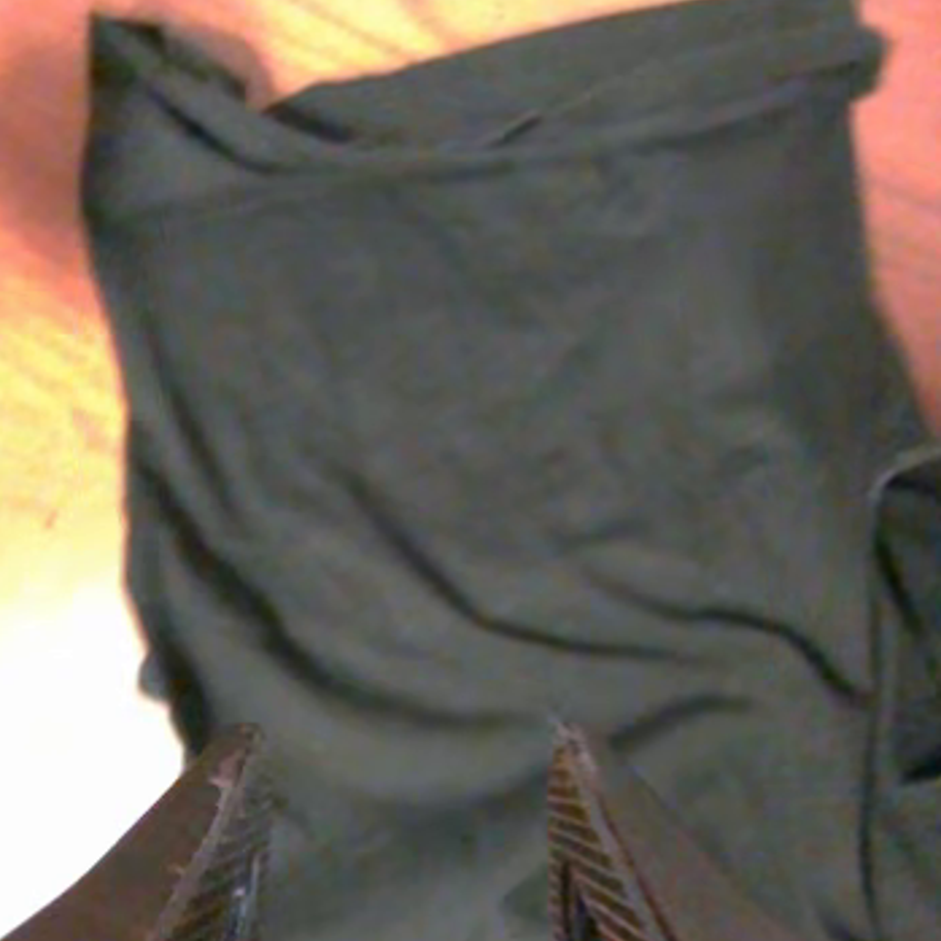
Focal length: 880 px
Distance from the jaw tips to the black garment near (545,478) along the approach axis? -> 23.9 centimeters.
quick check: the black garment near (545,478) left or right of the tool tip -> Right.
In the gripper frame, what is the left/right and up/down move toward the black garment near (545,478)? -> Right 5.1 centimeters, then down 7.4 centimeters.
